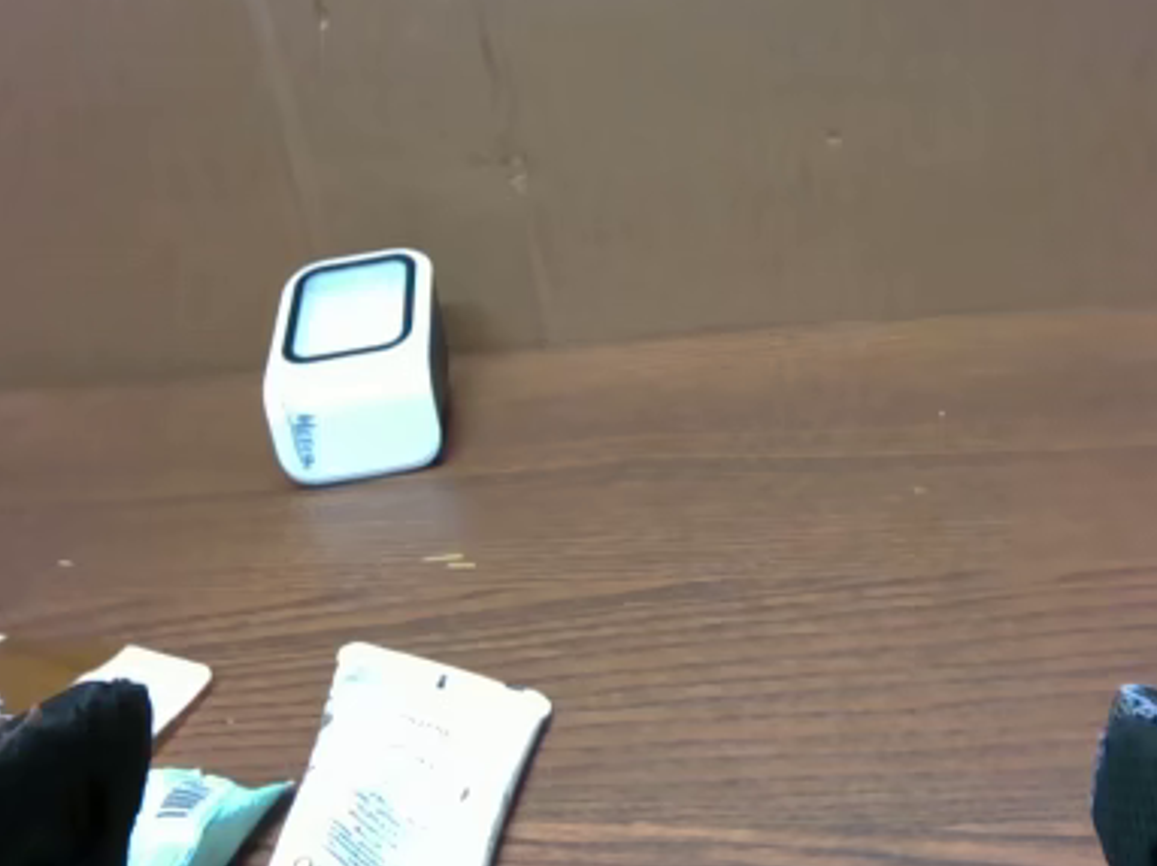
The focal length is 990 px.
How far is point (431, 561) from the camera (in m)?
0.451
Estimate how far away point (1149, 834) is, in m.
0.085
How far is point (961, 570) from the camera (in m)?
0.388
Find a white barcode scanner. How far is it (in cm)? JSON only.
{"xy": [358, 355], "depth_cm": 52.3}
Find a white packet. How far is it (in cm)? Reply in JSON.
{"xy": [386, 852], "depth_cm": 27.4}
